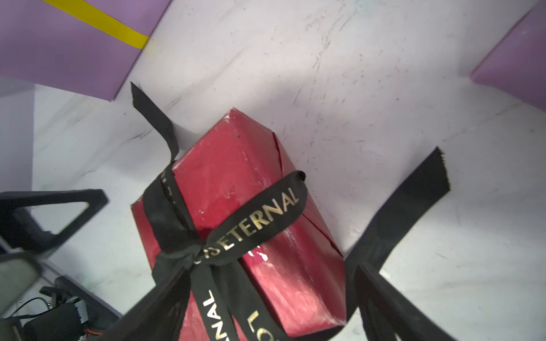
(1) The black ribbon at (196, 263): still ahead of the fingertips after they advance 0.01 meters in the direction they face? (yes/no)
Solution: yes
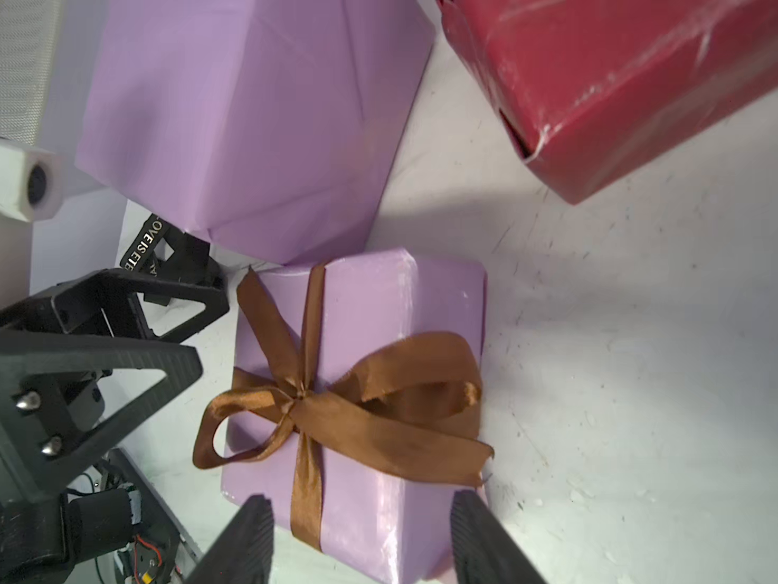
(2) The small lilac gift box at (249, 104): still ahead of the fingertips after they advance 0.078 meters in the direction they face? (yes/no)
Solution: yes
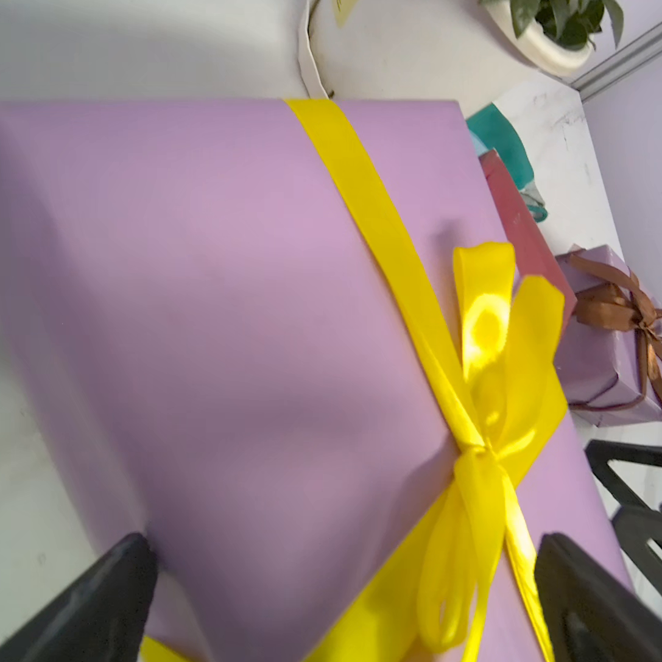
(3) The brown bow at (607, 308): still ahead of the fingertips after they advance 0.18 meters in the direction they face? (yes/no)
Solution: yes
